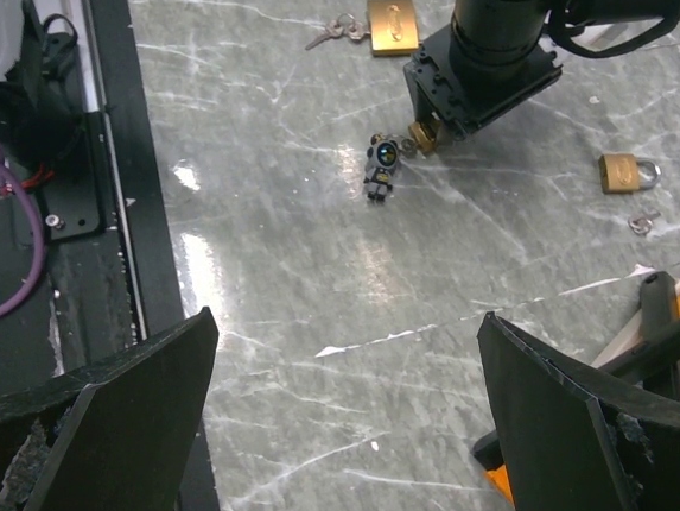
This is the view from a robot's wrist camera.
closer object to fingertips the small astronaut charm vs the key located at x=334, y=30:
the small astronaut charm
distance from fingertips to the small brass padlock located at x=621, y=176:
399 millimetres
